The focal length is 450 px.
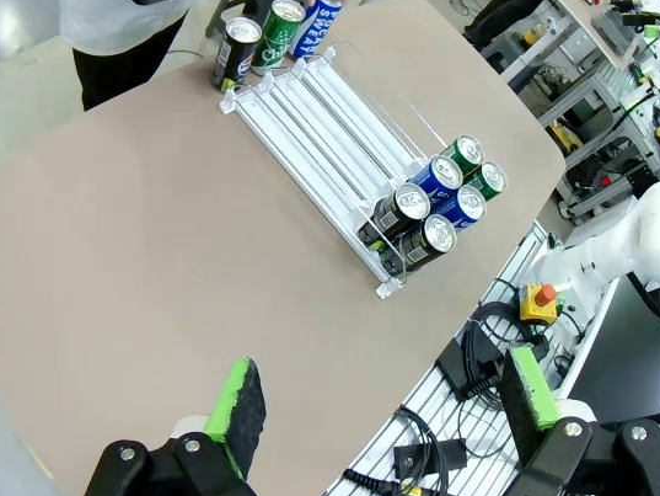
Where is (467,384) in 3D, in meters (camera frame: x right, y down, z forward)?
(0.260, 0.261, 0.794)

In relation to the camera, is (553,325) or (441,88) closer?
(441,88)

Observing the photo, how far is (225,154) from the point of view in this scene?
24.23 inches

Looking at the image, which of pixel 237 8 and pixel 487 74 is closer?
pixel 487 74

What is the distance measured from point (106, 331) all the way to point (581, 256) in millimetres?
931

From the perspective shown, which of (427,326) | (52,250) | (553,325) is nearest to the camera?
(52,250)

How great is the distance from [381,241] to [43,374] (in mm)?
469

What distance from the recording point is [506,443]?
2.630ft

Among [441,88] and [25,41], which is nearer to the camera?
[441,88]

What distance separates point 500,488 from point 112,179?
87.4 centimetres

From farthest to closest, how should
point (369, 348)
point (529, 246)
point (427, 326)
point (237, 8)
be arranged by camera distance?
point (237, 8) → point (529, 246) → point (427, 326) → point (369, 348)

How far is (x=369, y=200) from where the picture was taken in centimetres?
68.4

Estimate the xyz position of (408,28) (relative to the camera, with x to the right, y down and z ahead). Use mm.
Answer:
(176, -499, 921)

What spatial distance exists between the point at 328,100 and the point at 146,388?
52.8 cm

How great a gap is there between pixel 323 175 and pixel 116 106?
328 millimetres

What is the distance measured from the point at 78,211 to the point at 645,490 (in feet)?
1.928

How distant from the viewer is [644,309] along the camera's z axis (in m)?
1.076

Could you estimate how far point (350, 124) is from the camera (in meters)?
0.725

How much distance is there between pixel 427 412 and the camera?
0.766m

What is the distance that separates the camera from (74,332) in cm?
45.3

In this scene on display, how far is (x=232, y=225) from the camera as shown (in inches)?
22.94

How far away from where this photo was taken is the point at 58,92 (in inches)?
55.98

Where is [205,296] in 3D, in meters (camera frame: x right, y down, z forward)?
(-0.154, 0.060, 0.537)
